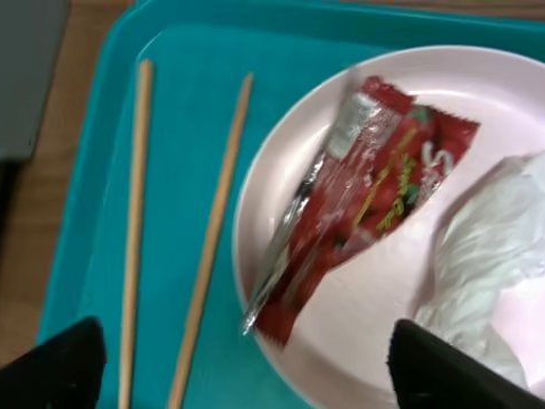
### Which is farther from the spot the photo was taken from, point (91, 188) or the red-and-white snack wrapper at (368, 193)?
point (91, 188)

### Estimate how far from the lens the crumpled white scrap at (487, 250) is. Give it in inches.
7.0 inches

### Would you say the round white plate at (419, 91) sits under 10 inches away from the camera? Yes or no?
yes

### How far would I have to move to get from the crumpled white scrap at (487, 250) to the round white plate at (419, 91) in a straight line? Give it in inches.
3.2 inches

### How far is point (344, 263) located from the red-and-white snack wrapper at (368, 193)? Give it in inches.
1.6 inches

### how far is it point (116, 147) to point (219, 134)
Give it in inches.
2.6 inches

